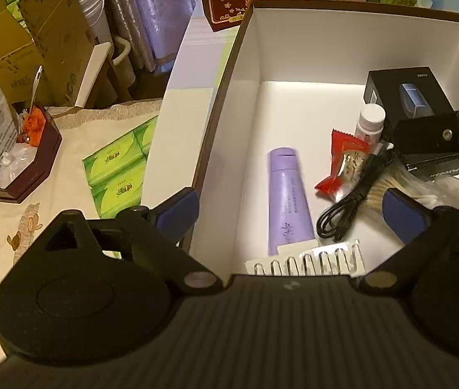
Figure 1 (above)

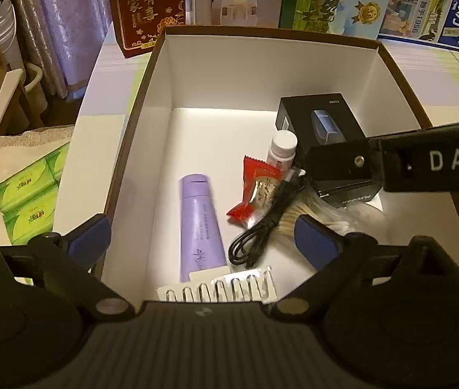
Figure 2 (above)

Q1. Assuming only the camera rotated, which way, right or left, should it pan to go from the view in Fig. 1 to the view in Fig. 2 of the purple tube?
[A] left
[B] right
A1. [B]

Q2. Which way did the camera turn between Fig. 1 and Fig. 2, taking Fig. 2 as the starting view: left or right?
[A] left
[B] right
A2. [A]

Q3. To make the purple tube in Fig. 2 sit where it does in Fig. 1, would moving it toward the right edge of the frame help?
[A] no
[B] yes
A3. [B]

